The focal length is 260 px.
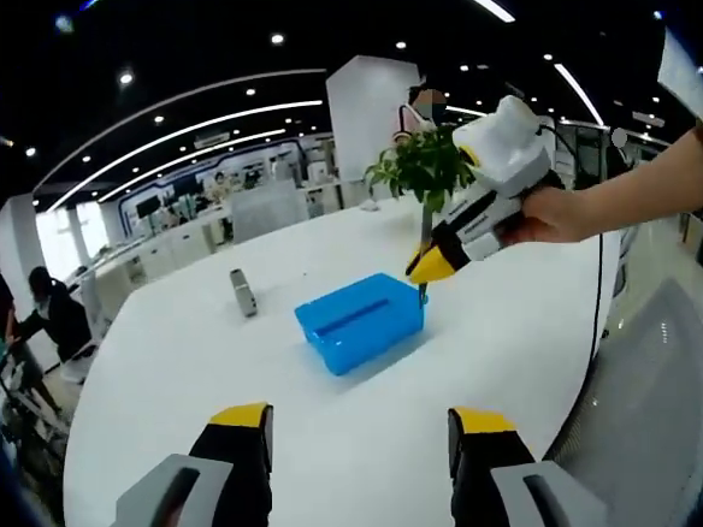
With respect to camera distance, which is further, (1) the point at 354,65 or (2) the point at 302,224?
(1) the point at 354,65

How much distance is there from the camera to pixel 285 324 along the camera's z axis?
441 millimetres

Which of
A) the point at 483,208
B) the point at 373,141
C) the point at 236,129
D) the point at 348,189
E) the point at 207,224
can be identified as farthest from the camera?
the point at 236,129

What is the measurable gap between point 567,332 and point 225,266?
37.07 inches

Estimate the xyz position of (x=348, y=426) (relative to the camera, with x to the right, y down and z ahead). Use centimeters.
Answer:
(-0.5, 17.9, 23.9)

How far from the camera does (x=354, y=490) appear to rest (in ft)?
0.547

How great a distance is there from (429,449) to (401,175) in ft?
2.304

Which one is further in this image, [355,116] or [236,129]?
[236,129]

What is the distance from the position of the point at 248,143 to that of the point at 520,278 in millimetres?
5372

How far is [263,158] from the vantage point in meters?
4.666

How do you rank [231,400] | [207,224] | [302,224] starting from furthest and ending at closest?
[207,224] > [302,224] > [231,400]

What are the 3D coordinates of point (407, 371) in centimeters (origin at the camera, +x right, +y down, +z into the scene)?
(7.1, 13.8, 30.0)

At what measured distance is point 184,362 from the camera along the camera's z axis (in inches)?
14.54

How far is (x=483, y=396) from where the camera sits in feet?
0.773

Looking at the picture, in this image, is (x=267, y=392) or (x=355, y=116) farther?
(x=355, y=116)

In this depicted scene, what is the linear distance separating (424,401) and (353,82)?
3453 mm

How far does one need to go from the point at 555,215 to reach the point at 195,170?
18.427 ft

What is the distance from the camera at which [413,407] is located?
24.8 centimetres

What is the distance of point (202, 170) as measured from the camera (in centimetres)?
429.6

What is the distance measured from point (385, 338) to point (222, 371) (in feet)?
0.873

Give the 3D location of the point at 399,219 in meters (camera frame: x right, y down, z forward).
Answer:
(0.179, -0.168, 0.946)

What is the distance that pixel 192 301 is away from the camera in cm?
60.4

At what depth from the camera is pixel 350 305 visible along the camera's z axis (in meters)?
0.425
